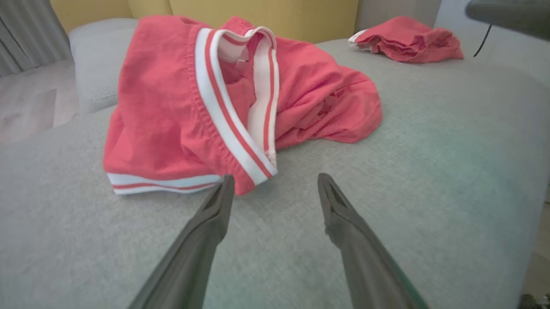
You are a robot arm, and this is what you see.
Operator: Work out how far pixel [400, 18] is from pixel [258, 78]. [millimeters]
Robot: Around 399 mm.
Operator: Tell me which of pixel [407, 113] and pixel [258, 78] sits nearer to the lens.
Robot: Pixel [258, 78].
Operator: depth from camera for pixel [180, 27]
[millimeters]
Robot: Around 133 mm.
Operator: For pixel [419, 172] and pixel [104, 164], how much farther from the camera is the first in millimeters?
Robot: Around 29 mm.
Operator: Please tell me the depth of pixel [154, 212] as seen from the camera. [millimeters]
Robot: Around 149 mm.
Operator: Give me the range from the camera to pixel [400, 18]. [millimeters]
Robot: Around 395 mm.
